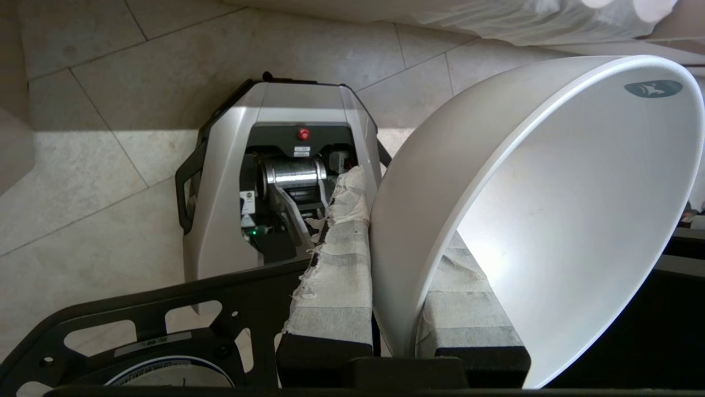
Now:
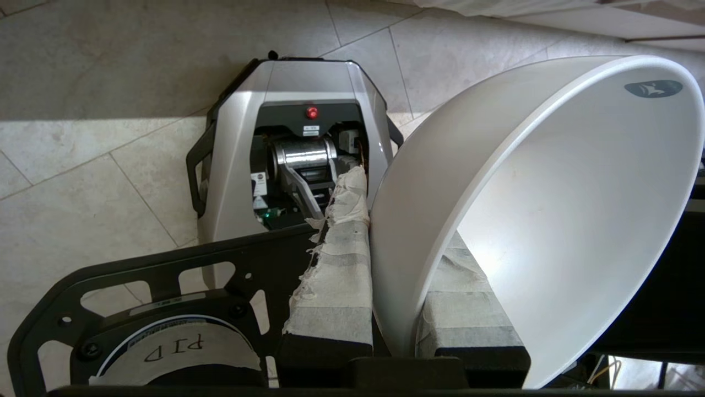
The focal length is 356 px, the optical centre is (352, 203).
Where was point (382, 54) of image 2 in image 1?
[438, 76]
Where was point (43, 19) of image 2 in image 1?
[175, 44]
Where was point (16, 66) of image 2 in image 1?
[150, 83]
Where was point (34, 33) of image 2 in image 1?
[167, 56]
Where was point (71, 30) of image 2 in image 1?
[195, 53]
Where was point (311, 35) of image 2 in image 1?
[383, 58]
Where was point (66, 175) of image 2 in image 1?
hidden
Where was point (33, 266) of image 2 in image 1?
[141, 259]
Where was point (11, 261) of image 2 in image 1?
[124, 253]
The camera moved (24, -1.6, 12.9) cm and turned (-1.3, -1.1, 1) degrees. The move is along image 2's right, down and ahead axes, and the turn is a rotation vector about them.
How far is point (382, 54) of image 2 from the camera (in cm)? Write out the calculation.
In image 1: (438, 76)
Lens distortion: small
Without the rotation = (438, 76) rotated by (1.3, 1.1, -1) degrees = (444, 65)
Disparity in x = 444 − 382 = 62 px
Pixels from centre = 444 − 352 = 92 px
Depth = (focal length × move right − pixels from centre × move ahead) ÷ disparity = (356 × 24 − 92 × 12.9) ÷ 62 = (8544 − 1186.8) ÷ 62 = 7357.2 ÷ 62 = 118.7 cm
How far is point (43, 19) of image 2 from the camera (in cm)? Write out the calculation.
In image 1: (175, 44)
Lens distortion: small
Without the rotation = (175, 44) rotated by (1.3, 1.1, -1) degrees = (179, 39)
Disparity in x = 179 − 43 = 136 px
Pixels from centre = 179 − 352 = -173 px
Depth = (focal length × move right − pixels from centre × move ahead) ÷ disparity = (356 × 24 − (-173) × 12.9) ÷ 136 = (8544 − (-2231.7)) ÷ 136 = 10775.7 ÷ 136 = 79.2 cm
